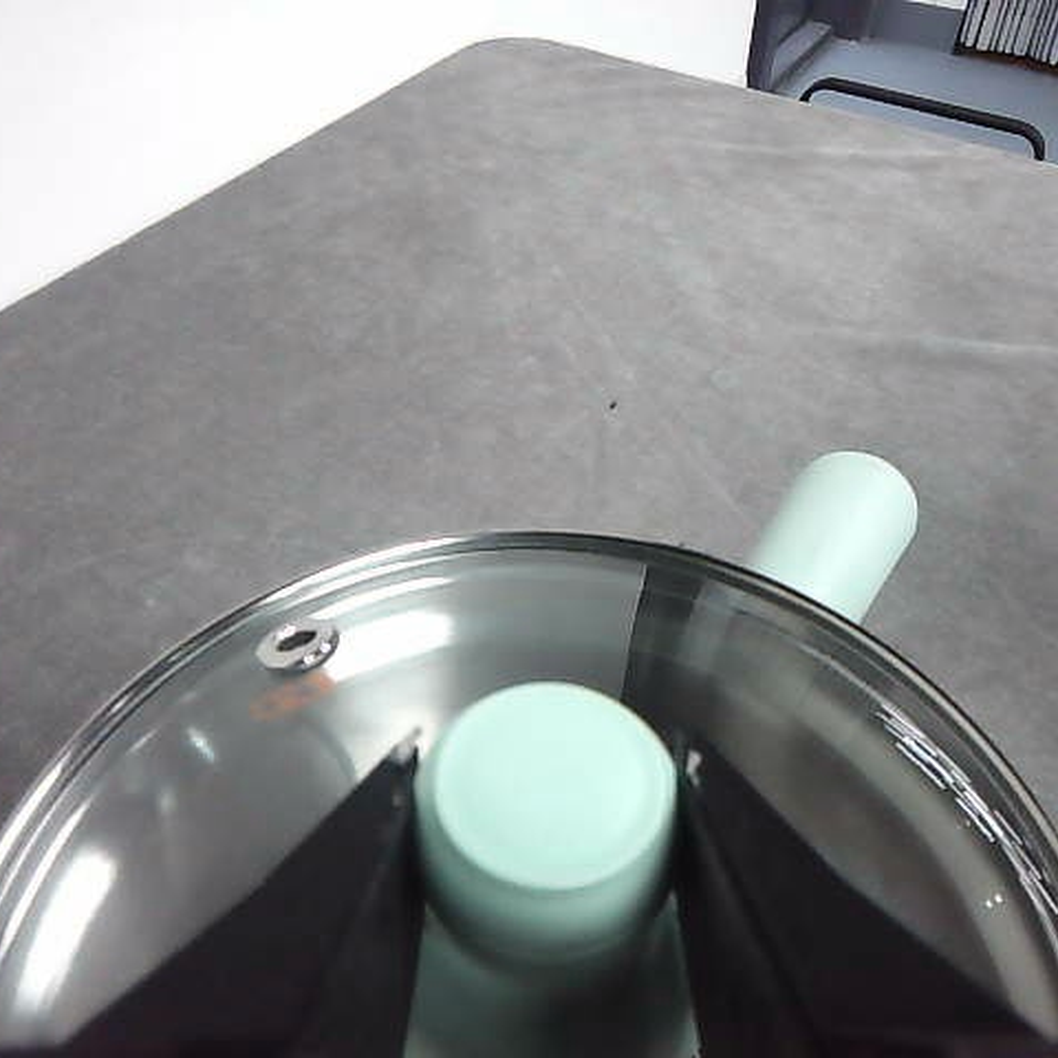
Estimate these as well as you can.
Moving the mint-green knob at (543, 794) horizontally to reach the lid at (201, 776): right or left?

left

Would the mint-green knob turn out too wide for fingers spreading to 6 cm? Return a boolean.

false

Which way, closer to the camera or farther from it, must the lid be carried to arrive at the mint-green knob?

closer

